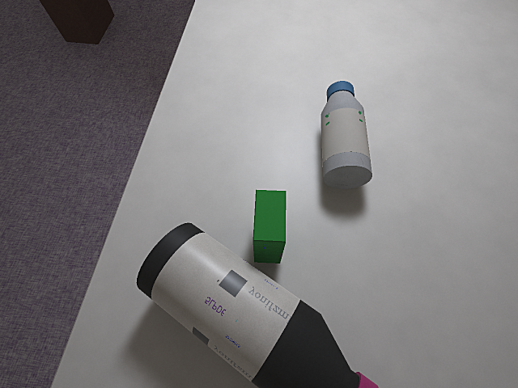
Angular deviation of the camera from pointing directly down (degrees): 27
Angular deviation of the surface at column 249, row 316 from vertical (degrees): 89
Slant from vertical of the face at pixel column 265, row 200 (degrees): 90
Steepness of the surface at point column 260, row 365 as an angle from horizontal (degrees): 38
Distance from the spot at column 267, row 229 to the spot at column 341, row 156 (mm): 108
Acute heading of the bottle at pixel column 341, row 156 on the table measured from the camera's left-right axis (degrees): 86
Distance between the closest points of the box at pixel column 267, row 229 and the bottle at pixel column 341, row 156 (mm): 56
